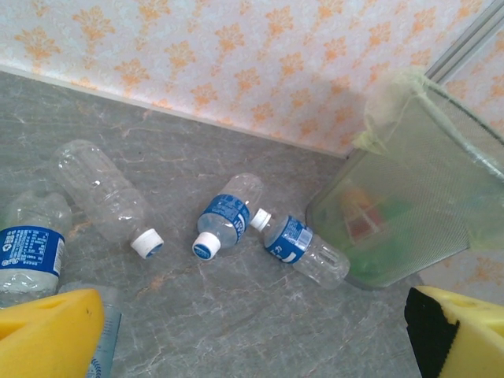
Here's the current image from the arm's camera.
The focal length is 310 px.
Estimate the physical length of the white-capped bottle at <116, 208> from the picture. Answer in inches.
6.4
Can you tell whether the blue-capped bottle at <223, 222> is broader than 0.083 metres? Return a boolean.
false
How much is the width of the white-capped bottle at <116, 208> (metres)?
0.058
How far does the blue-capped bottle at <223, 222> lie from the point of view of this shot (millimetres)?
402
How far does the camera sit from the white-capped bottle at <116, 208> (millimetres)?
343
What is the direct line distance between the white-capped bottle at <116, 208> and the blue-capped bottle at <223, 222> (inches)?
5.1
